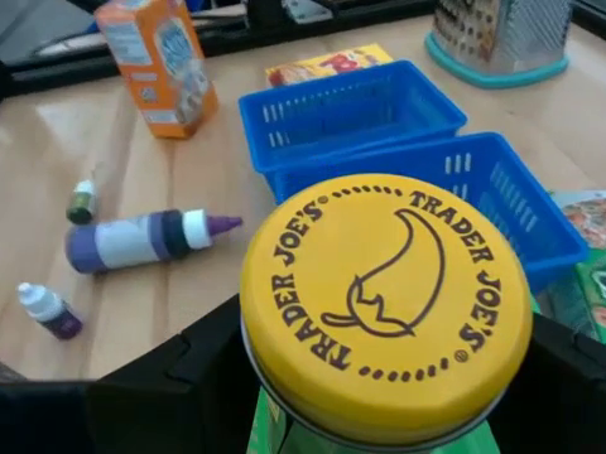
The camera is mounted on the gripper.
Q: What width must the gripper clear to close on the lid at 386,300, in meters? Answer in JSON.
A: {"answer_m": 0.045}
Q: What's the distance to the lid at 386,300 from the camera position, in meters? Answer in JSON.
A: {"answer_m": 0.062}
